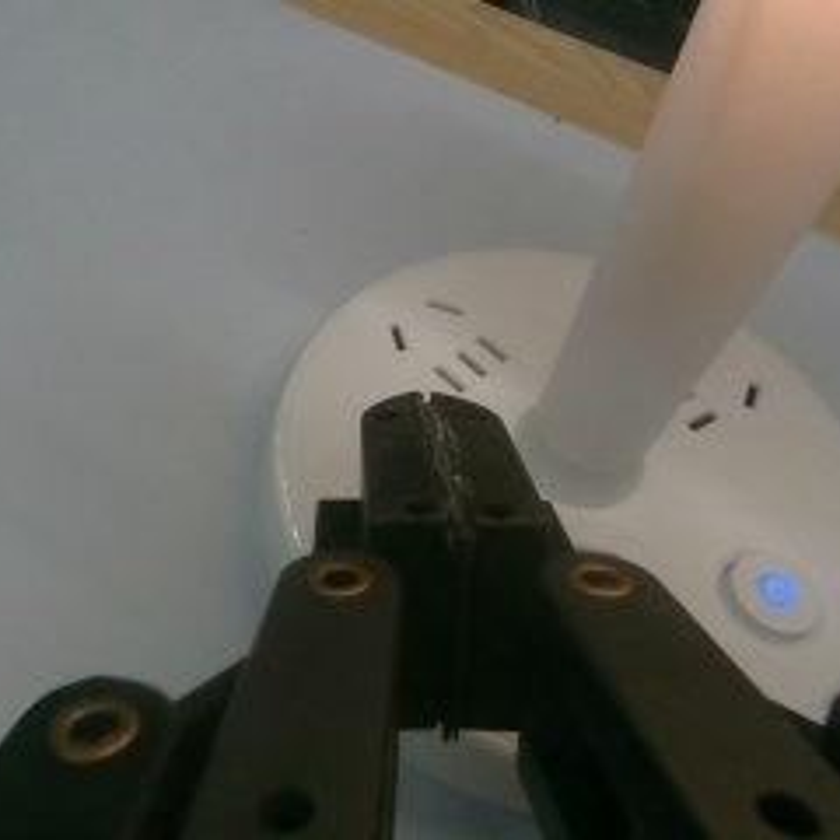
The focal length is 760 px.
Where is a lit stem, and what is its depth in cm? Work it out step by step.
Pixel: (691, 246)
Edge pixels: (638, 160), (783, 263)
Apparent span = sqrt((783 - 638)**2 + (263 - 160)**2) = 178 px
Real span ~ 2.1 cm
Distance = focal length * real span / apparent span = 760 * 2.1 / 178 = 9.0 cm
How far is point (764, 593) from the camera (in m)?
0.126
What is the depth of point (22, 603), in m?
0.148
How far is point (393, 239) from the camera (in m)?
0.219
